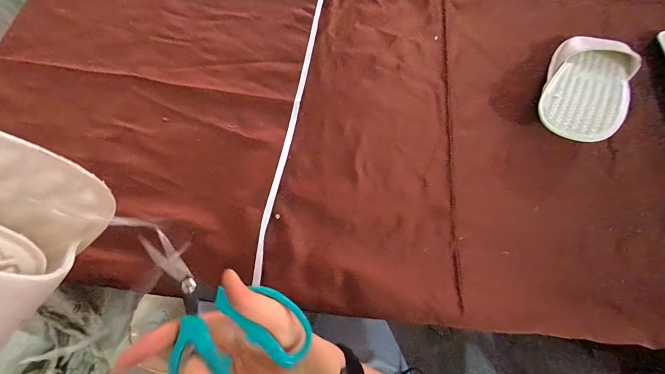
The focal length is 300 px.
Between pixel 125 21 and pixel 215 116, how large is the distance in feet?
0.844

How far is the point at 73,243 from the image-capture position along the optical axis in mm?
167

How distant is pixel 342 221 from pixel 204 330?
0.215 m

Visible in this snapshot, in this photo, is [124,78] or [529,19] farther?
[529,19]

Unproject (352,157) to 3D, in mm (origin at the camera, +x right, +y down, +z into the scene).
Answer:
(29, -42, 440)

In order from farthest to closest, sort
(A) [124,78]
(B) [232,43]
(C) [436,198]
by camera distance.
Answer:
(B) [232,43], (A) [124,78], (C) [436,198]

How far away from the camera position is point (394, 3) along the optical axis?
0.548m

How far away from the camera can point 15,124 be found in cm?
43.4

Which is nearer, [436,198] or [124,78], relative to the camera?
[436,198]

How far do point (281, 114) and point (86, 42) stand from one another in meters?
0.355

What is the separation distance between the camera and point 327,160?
0.436 meters

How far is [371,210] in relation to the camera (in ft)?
1.346

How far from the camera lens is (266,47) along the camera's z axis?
0.510 metres

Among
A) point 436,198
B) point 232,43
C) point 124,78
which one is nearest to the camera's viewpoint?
point 436,198

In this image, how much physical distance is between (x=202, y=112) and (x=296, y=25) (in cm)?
22.3

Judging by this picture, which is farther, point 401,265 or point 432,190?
point 432,190

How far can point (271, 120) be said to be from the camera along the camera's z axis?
45.4 cm

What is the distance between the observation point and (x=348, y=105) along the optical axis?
0.470 metres

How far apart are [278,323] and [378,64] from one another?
417 mm

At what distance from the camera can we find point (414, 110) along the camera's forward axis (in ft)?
1.540

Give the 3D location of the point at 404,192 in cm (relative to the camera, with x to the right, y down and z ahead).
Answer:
(9.9, 0.7, 42.0)

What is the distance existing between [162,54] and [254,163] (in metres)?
0.265

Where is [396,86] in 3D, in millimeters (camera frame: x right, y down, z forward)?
(101, -158, 482)
